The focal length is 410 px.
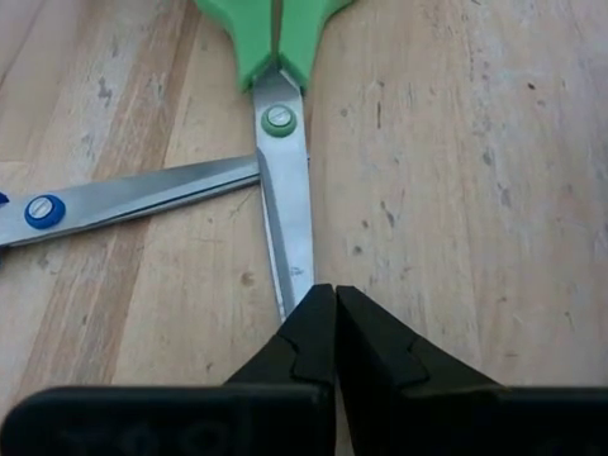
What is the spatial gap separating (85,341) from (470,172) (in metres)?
0.129

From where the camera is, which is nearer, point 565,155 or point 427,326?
point 427,326

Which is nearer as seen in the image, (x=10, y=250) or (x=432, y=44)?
(x=10, y=250)

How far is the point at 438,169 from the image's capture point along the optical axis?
0.442 ft

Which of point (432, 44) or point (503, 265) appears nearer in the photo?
point (503, 265)

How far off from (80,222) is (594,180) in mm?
161

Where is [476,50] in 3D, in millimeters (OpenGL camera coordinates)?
(64, 67, -155)

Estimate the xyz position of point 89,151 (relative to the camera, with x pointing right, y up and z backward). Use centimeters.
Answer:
(-7.6, 2.7, -14.1)

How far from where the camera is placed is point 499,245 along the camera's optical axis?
0.124 metres

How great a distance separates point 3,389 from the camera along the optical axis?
11.0cm

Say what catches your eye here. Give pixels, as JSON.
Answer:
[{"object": "green blades", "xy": [291, 294]}]

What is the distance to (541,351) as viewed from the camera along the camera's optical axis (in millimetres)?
110

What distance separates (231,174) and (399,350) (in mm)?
82

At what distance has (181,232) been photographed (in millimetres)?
128

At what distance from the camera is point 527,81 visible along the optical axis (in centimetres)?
14.9

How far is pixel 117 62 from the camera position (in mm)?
157

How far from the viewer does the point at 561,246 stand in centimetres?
12.3

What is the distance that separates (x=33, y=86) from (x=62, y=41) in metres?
0.024
